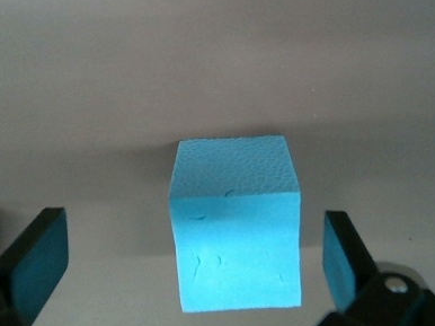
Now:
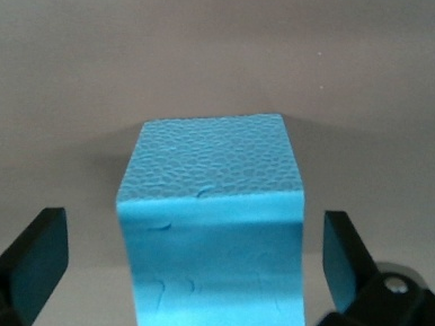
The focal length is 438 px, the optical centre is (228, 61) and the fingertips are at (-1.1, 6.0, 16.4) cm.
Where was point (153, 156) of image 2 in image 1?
[190, 167]
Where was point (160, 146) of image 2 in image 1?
[194, 159]
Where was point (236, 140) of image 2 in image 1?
[250, 155]
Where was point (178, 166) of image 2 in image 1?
[209, 174]
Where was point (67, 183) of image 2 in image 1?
[119, 185]
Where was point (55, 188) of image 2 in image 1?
[110, 189]
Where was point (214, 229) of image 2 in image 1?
[236, 219]
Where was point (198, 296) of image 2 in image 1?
[224, 268]
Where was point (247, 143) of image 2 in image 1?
[259, 158]
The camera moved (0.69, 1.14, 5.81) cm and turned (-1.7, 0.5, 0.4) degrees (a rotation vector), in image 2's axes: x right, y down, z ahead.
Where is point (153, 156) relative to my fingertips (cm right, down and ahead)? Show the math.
Match in image 1: (190, 167)
Lens distortion: small
With the camera's turn undone = (190, 167) rotated by (1.7, -0.5, -0.4) degrees = (187, 154)
Disparity in x = 187 - 153 = 34 px
Pixels from centre = 187 - 228 = -41 px
Depth = (focal length * move right - pixels from centre * move ahead) / disparity = (438 * 0.69 - (-41) * 5.81) / 34 = (302.22 - (-238.21)) / 34 = 540.43 / 34 = 15.9 cm
Right of the camera = (x - centre x) * depth / focal length = (153 - 228) * 15.9 / 438 = -2.7 cm
Down from the camera = (y - centre y) * depth / focal length = (156 - 61) * 15.9 / 438 = 3.4 cm
From the fingertips = (right, down, depth) - fingertips = (-2.7, 3.4, 15.9) - (-1.1, 6.0, 16.4) = (-1.6, -2.6, -0.5) cm
Would the fingertips close on that exact spot? no
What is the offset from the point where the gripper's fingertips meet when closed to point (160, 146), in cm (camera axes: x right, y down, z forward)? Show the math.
Match in image 1: (194, 159)
Lens distortion: small
With the camera's turn undone = (194, 159) rotated by (1.7, -0.5, -0.4) degrees = (191, 146)
Disparity in x = 191 - 160 = 31 px
Pixels from centre = 191 - 228 = -37 px
Depth = (focal length * move right - pixels from centre * move ahead) / disparity = (438 * 0.69 - (-37) * 5.81) / 31 = (302.22 - (-214.97)) / 31 = 517.19 / 31 = 16.7 cm
Right of the camera = (x - centre x) * depth / focal length = (160 - 228) * 16.7 / 438 = -2.6 cm
Down from the camera = (y - centre y) * depth / focal length = (146 - 61) * 16.7 / 438 = 3.2 cm
From the fingertips = (right, down, depth) - fingertips = (-2.6, 3.2, 16.7) - (-1.1, 6.0, 16.4) = (-1.5, -2.8, 0.3) cm
Would the fingertips close on that exact spot? no
